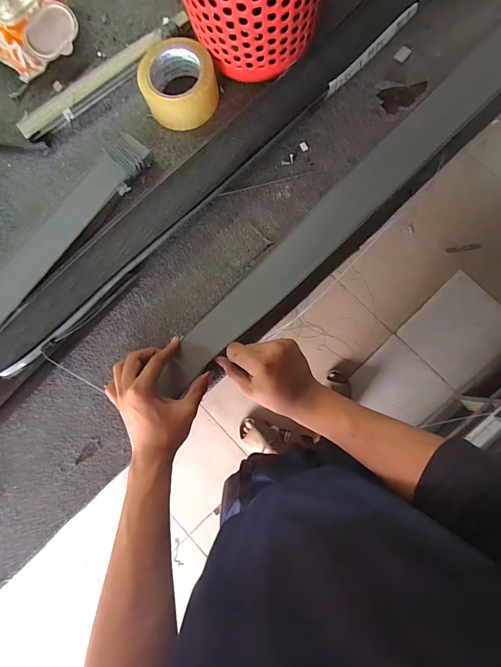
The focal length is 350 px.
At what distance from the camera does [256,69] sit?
49.8cm

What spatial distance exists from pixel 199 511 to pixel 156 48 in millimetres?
1445

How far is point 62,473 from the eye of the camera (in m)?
0.500

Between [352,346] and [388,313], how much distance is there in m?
0.217

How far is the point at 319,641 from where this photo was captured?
0.214 meters

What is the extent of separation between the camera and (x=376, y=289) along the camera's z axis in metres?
1.505

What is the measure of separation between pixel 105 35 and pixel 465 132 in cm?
58.8

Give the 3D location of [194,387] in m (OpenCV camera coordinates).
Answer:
(-0.077, 0.073, 0.475)

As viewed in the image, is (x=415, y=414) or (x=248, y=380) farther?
(x=415, y=414)

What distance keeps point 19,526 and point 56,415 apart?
16.3cm

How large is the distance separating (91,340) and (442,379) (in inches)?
55.21

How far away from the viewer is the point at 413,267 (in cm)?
149.4

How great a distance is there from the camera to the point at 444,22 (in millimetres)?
515

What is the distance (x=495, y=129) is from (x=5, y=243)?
1851 millimetres

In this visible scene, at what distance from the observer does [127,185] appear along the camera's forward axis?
1.716 feet

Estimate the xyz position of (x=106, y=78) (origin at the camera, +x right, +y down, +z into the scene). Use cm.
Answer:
(-23.0, -40.7, 55.4)

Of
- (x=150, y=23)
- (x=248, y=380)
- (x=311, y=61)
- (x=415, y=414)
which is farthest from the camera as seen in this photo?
(x=415, y=414)

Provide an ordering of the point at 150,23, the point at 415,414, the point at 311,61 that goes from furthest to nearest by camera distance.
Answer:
1. the point at 415,414
2. the point at 150,23
3. the point at 311,61

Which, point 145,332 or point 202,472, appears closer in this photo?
point 145,332

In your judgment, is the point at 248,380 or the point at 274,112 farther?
the point at 274,112

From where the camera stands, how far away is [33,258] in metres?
0.529

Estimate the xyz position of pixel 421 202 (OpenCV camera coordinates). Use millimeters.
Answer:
(766, -589, 1554)

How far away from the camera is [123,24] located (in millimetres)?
570
